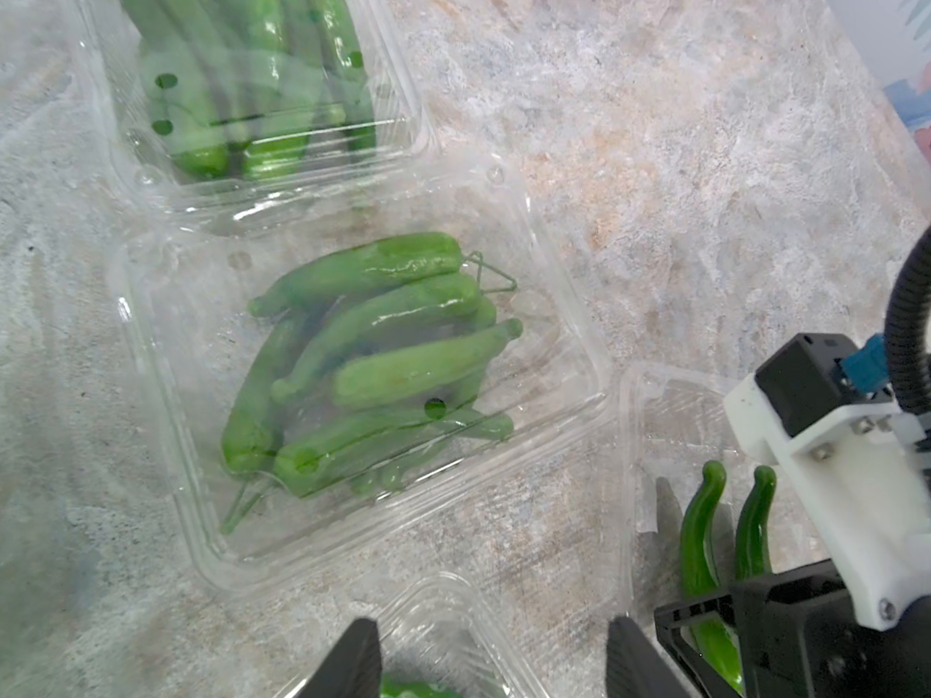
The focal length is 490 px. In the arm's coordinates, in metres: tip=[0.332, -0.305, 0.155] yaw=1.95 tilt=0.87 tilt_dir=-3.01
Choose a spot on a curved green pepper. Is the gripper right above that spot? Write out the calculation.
Curved green pepper: at (377, 266)
Where the gripper would land: (411, 591)
Error right in the image ~ -0.027 m
Error up in the image ~ 0.126 m
Image right, in the arm's axes = (cos(yaw), sin(yaw)) = (cos(1.95), sin(1.95)) = (-0.370, 0.929)
Image up, in the arm's axes = (-sin(yaw), cos(yaw)) = (-0.929, -0.370)
Move = error right * image right + error up * image up = -0.027 * (-0.370, 0.929) + 0.126 * (-0.929, -0.370) = (-0.107, -0.072) m
Goal = tip + move = (0.332, -0.305) + (-0.107, -0.072) = (0.225, -0.377) m
Length of the move = sqrt((-0.107)**2 + (-0.072)**2) = 0.129 m
Lined up (within 0.02 m)? 0.129 >= 0.02, so no
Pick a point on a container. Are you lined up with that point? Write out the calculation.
Container: at (189, 274)
Where the gripper would land: (411, 591)
Error right in the image ~ -0.113 m
Error up in the image ~ 0.130 m
Image right, in the arm's axes = (cos(yaw), sin(yaw)) = (cos(1.95), sin(1.95)) = (-0.370, 0.929)
Image up, in the arm's axes = (-sin(yaw), cos(yaw)) = (-0.929, -0.370)
Move = error right * image right + error up * image up = -0.113 * (-0.370, 0.929) + 0.130 * (-0.929, -0.370) = (-0.079, -0.153) m
Goal = tip + move = (0.332, -0.305) + (-0.079, -0.153) = (0.253, -0.458) m
Length of the move = sqrt((-0.079)**2 + (-0.153)**2) = 0.172 m
Lined up (within 0.02 m)? 0.172 >= 0.02, so no
